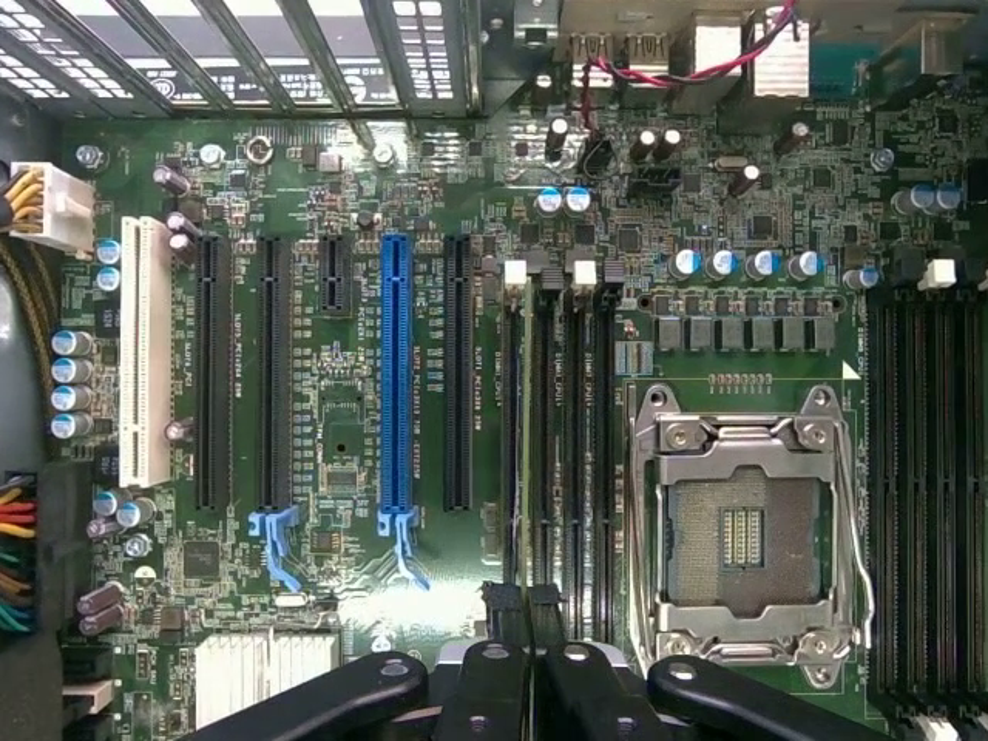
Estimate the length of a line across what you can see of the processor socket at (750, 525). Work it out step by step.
True span: about 8.3 cm
Edges: (749, 662), (751, 413)
Apparent span = sqrt((751 - 749)^2 + (662 - 413)^2) = 249 px
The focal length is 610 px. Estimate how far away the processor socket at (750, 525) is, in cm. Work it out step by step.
Distance from the camera = focal length * true span / apparent span = 610 * 8.3 / 249 = 20.3 cm
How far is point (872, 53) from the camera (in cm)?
19.9
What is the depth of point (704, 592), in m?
0.203
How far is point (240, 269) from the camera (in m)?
0.206
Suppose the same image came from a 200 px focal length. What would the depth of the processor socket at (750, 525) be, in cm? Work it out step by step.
Distance from the camera = focal length * true span / apparent span = 200 * 8.3 / 249 = 6.7 cm
